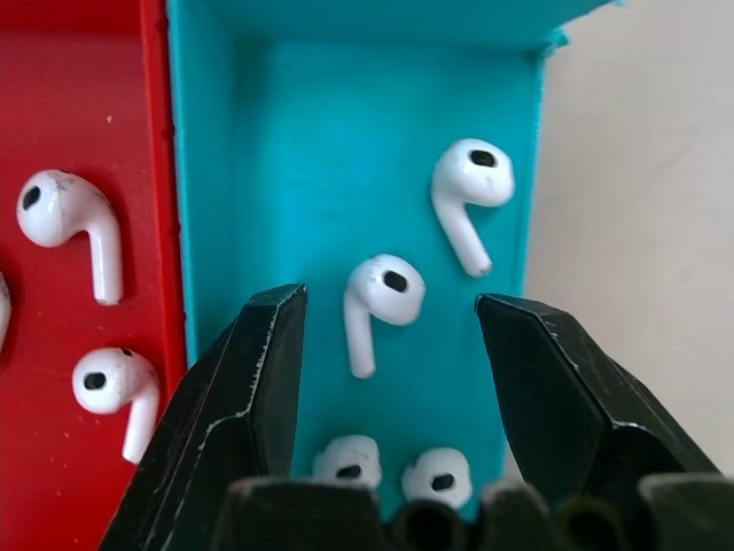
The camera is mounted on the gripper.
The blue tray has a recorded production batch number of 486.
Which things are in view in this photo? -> White earbuds, red tray, blue tray, black gripper
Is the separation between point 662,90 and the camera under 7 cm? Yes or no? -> no
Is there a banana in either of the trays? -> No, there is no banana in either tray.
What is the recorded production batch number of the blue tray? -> The recorded production batch number of the blue tray is 486.
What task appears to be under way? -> Picking up or sorting earbuds
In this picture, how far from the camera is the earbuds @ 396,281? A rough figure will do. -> 10 cm
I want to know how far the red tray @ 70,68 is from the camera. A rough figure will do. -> 10 cm
